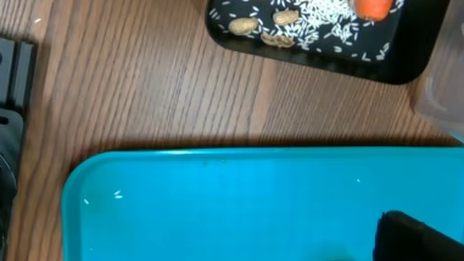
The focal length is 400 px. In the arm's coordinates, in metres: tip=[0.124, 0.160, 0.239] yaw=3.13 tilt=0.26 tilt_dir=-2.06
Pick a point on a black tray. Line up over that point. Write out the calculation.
Black tray: pixel (411, 26)
Where the gripper would land: (153, 60)
Offset right in the image: about 0.220 m
Offset up in the image: about 0.031 m
Image right, in the arm's axes = (cos(yaw), sin(yaw)) = (cos(3.13), sin(3.13)) = (-1.000, 0.012)
Image up, in the arm's axes = (-sin(yaw), cos(yaw)) = (-0.012, -1.000)
Move = offset right * image right + offset up * image up = 0.220 * (-1.000, 0.012) + 0.031 * (-0.012, -1.000) = (-0.220, -0.028) m
New position = tip + move = (0.124, 0.160) + (-0.220, -0.028) = (-0.096, 0.132) m
Distance to move = sqrt((-0.220)^2 + (-0.028)^2) = 0.222 m
Lined up already (within 0.02 m)? 0.222 >= 0.02, so no
